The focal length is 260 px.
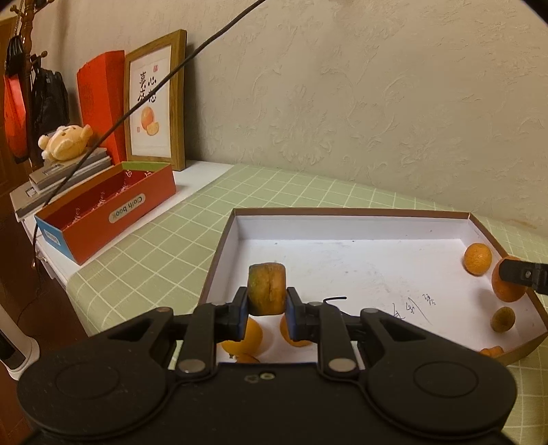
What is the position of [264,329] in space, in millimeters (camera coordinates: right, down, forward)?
(-5, 86, 212)

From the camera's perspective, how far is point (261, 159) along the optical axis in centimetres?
54.9

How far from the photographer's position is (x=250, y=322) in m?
0.186

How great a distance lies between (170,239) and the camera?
326mm

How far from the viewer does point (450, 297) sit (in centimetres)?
21.7

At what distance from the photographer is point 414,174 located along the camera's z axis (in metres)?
0.407

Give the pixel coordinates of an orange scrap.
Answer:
(492, 352)

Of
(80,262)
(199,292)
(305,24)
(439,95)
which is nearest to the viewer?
(199,292)

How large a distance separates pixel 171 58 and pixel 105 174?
0.301 m

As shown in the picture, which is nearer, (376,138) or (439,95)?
(439,95)

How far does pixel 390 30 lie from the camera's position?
0.291m

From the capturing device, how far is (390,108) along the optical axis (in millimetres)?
370

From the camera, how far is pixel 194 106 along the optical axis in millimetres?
555

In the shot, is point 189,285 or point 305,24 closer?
point 189,285

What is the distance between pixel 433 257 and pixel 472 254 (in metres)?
0.054

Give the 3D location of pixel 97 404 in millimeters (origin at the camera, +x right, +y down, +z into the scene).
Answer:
(-39, 39, 37)

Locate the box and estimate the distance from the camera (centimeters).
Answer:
(349, 214), 29.6 centimeters

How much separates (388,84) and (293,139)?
0.221m

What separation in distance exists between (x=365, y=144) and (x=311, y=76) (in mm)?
163
